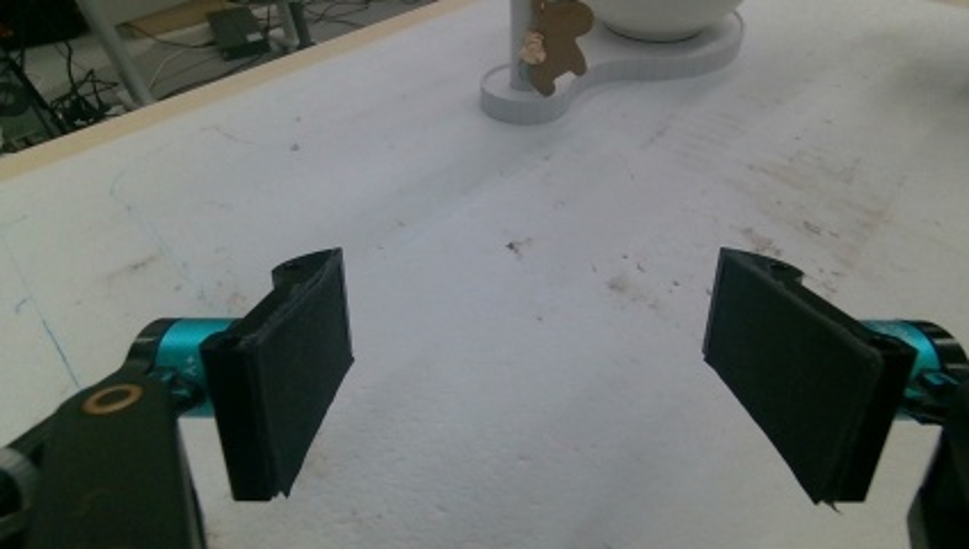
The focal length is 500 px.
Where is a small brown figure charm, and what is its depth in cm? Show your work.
Position in the image: (554, 56)
Edges: (526, 43), (580, 51)
Span in the image = √((580 - 526)² + (51 - 43)²) = 55 px
Physical span ≈ 3.1 cm
Distance = focal length × physical span / span in the image = 500 × 3.1 / 55 = 28.2 cm
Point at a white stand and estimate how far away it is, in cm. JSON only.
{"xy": [620, 58], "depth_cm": 33.5}
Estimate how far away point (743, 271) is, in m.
0.096
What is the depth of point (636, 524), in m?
0.149
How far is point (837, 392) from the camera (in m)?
0.073
